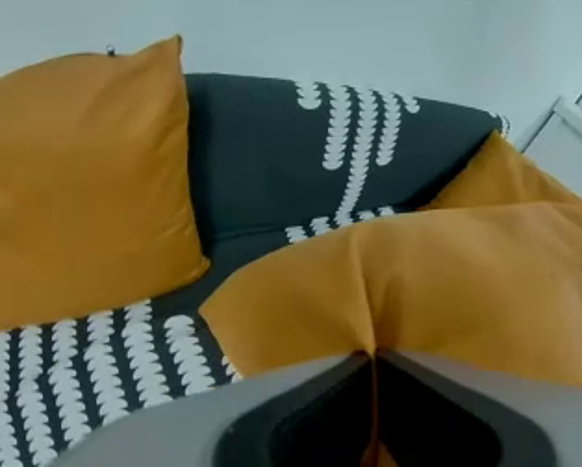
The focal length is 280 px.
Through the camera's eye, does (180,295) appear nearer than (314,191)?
Yes

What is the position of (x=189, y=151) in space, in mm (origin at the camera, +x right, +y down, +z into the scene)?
(-169, -132, 456)

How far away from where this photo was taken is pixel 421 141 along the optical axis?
61.3 centimetres

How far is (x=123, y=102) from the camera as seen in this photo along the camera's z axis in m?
0.272

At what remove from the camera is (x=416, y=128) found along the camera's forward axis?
58.7cm

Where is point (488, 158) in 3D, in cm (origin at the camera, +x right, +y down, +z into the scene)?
(54.8, -21.5, 64.3)

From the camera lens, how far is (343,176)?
59.3 cm

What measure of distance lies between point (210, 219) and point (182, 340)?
0.753 feet

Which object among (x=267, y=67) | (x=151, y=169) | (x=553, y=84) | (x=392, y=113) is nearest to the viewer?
(x=151, y=169)

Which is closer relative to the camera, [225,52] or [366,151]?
[225,52]

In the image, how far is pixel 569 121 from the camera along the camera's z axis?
0.751 metres

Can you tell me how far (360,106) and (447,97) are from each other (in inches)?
13.01

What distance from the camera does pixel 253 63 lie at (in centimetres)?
45.0

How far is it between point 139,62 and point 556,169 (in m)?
1.469

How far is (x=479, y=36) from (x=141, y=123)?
2.410 ft

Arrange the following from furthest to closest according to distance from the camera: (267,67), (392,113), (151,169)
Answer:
1. (392,113)
2. (267,67)
3. (151,169)

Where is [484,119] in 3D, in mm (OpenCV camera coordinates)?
(574, -354, 677)

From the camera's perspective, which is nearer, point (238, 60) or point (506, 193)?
point (238, 60)

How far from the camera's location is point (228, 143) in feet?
1.545

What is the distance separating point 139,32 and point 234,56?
15.3cm

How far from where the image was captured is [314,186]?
1.919 feet

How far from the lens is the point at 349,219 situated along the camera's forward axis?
2.264 feet

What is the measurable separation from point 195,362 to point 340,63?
1.897ft
